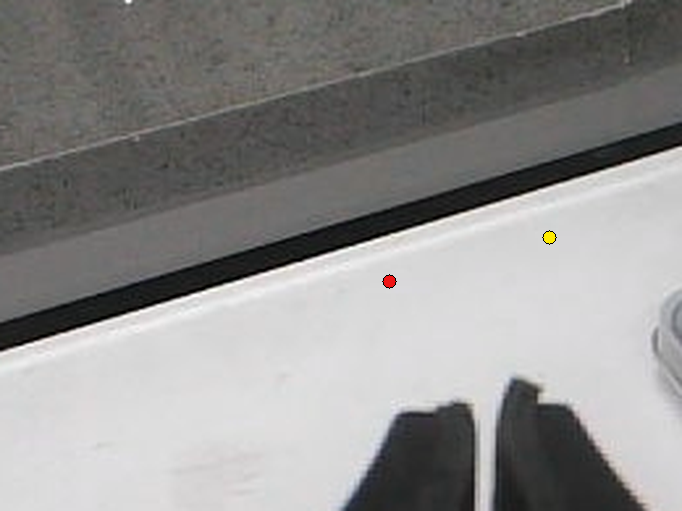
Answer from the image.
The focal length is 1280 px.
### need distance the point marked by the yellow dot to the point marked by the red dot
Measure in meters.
0.084

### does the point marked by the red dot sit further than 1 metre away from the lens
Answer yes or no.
No.

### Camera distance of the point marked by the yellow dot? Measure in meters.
0.641

